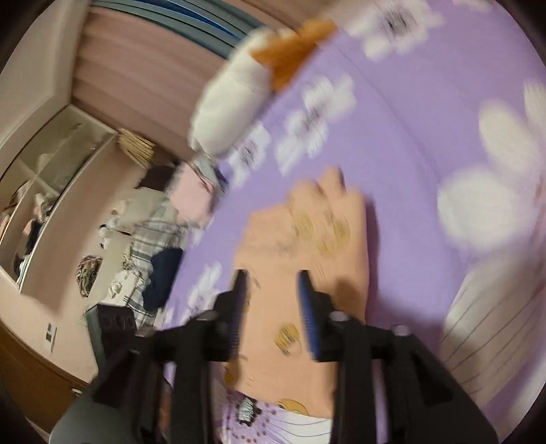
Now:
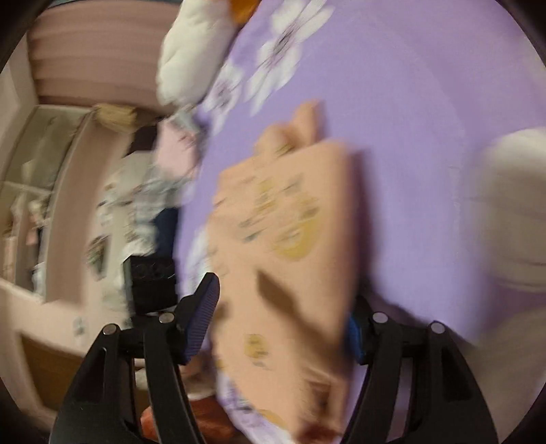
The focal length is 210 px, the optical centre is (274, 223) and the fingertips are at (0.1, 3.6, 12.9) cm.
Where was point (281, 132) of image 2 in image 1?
[313, 182]
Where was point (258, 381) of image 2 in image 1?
[280, 369]
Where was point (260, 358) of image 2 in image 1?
[288, 347]
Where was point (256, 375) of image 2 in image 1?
[279, 363]
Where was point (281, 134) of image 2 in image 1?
[313, 183]
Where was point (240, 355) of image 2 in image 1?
[263, 351]
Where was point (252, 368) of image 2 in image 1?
[276, 359]
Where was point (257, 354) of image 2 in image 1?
[285, 342]
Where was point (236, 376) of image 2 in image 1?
[253, 374]
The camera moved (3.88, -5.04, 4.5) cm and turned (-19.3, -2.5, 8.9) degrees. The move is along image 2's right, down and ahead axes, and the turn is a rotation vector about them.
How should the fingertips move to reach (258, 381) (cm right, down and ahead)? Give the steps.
Same point in image 1: (280, 369)
Lens distortion: too large to triangulate
Estimated depth ≈ 11.4 cm
Right of the camera ≈ -1.1 cm
Down from the camera ≈ 10.9 cm
From the fingertips = (right, down, depth) − fingertips = (-1.1, 10.9, 11.4) − (0.1, 3.6, 12.9) = (-1.2, 7.3, -1.5) cm
Is that point where the fingertips would close? no
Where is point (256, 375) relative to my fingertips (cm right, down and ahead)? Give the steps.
Same point in image 1: (279, 363)
Lens distortion: too large to triangulate
Estimated depth ≈ 11.7 cm
Right of the camera ≈ -1.2 cm
Down from the camera ≈ 10.5 cm
From the fingertips = (right, down, depth) − fingertips = (-1.2, 10.5, 11.7) − (0.1, 3.6, 12.9) = (-1.3, 6.9, -1.2) cm
Is that point where the fingertips would close? no
